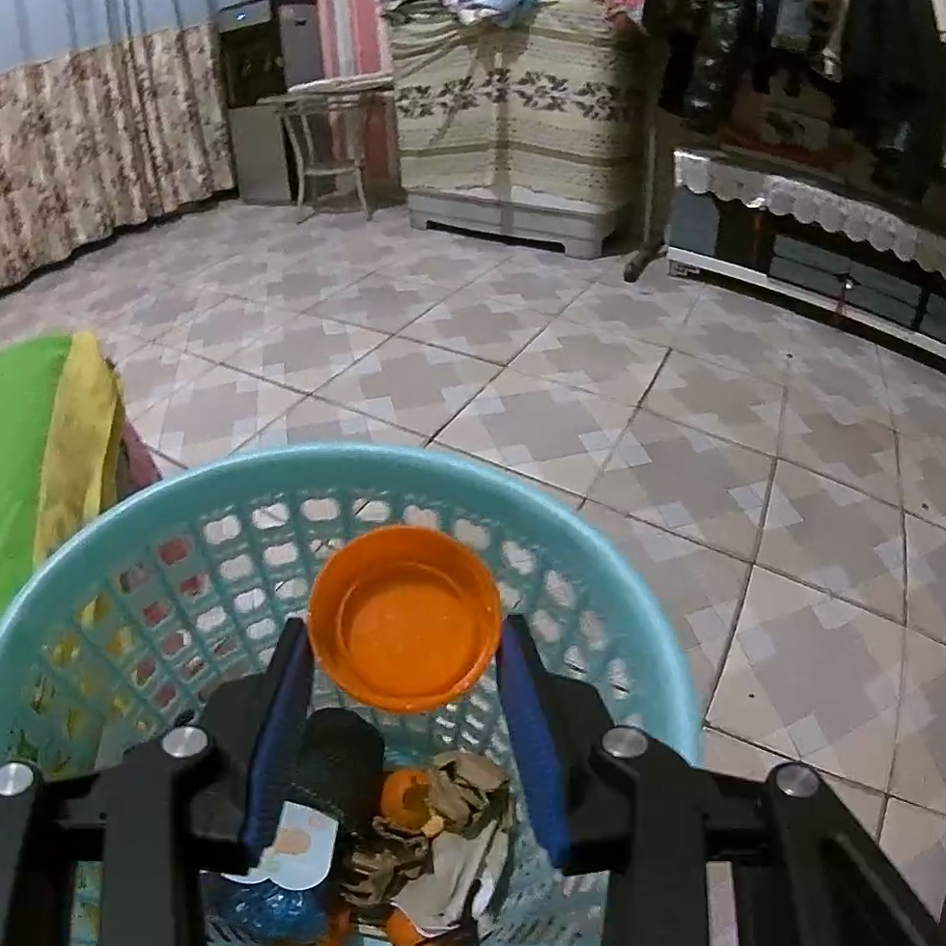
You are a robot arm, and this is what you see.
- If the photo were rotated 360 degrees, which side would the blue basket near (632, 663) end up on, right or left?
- right
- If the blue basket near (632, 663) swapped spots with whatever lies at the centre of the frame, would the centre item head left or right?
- right
